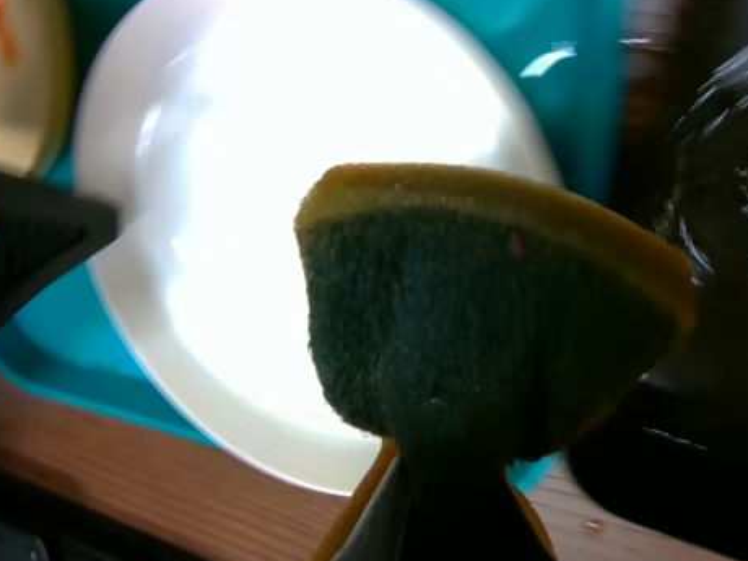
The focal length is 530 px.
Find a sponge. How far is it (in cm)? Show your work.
Location: (480, 316)
Edge pixels: (309, 309), (693, 322)
Apparent span = √((693 - 309)² + (322 - 309)²) = 384 px
Physical span ≈ 5.4 cm
Distance = focal length × physical span / apparent span = 530 × 5.4 / 384 = 7.5 cm
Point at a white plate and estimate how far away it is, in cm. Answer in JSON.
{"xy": [236, 200], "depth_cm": 19.8}
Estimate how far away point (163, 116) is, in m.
0.194
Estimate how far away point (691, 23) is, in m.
0.137
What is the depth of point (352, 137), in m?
0.175
